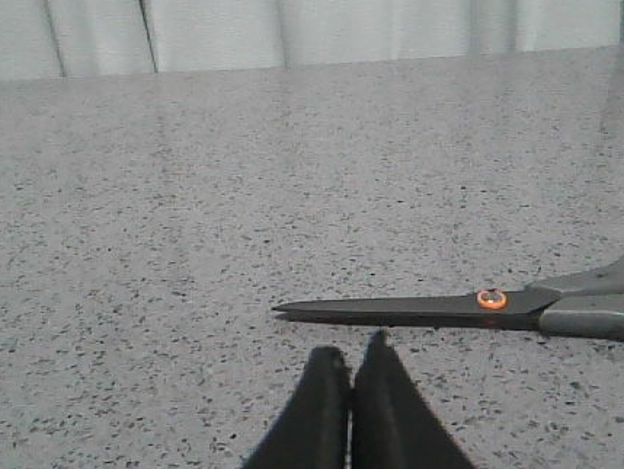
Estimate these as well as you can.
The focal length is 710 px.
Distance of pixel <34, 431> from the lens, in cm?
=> Approximately 23.2 cm.
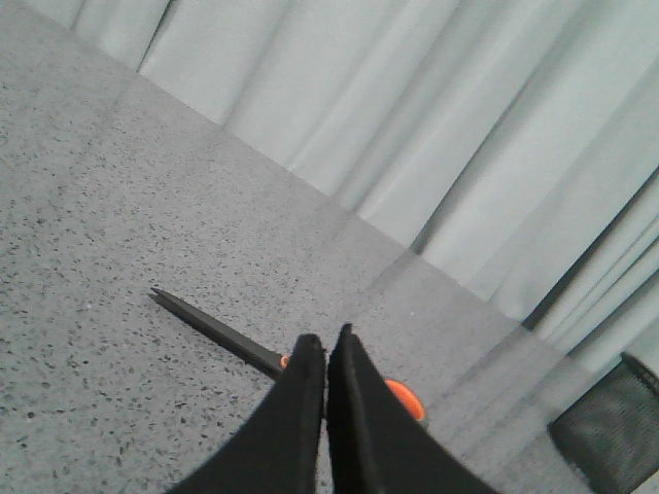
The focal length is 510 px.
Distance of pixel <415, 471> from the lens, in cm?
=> Approximately 6.6 cm.
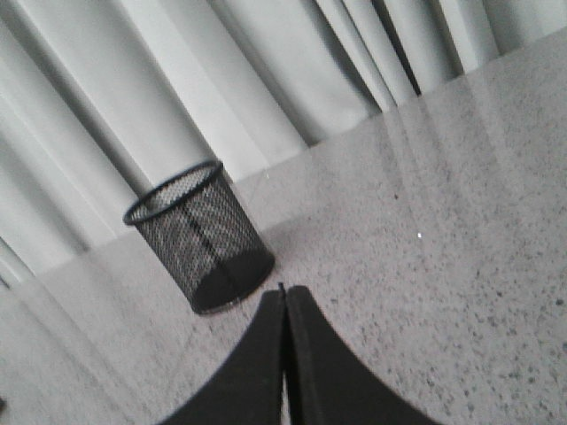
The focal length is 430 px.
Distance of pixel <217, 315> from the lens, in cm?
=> Approximately 34.2 cm.
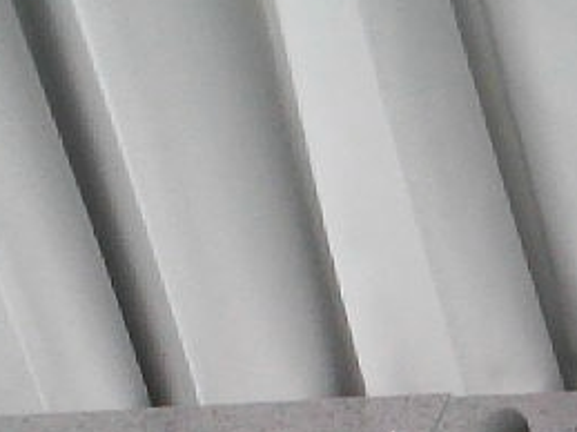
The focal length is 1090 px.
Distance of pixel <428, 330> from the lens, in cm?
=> Approximately 68.6 cm.
